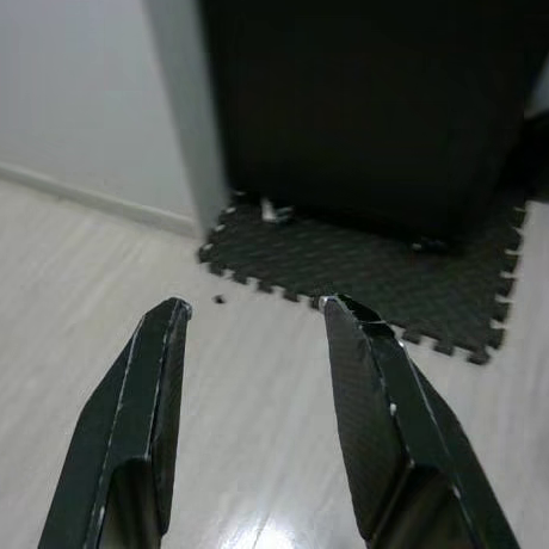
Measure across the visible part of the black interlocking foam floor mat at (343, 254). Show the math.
Actual size: about 56.9 cm
Edges: (214, 229), (511, 287)
Apparent size = sqrt((511 - 214)^2 + (287 - 229)^2) = 303 px
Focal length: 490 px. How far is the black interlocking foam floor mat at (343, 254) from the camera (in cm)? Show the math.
Depth = focal length * actual size / apparent size = 490 * 56.9 / 303 = 92.0 cm
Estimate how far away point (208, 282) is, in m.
0.963
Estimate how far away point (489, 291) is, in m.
0.880
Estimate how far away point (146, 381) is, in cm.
7.7
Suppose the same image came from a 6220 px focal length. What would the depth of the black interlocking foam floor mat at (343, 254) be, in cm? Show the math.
Depth = focal length * actual size / apparent size = 6220 * 56.9 / 303 = 1168.0 cm
